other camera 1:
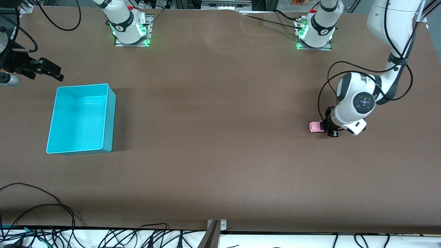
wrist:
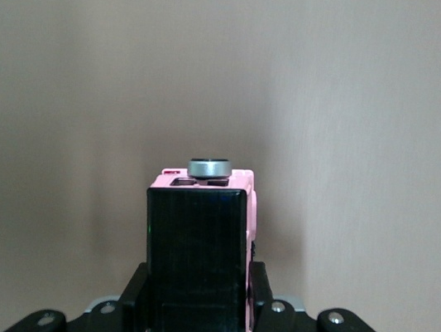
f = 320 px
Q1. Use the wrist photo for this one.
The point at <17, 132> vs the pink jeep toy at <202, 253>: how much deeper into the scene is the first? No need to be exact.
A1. 0.07 meters

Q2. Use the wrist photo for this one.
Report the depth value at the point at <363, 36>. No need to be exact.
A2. 0.17 meters

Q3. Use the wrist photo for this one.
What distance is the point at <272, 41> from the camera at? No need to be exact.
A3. 0.17 meters

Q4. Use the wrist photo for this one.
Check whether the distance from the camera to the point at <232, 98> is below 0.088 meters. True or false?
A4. false

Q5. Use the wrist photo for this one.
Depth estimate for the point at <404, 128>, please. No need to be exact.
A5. 0.17 meters

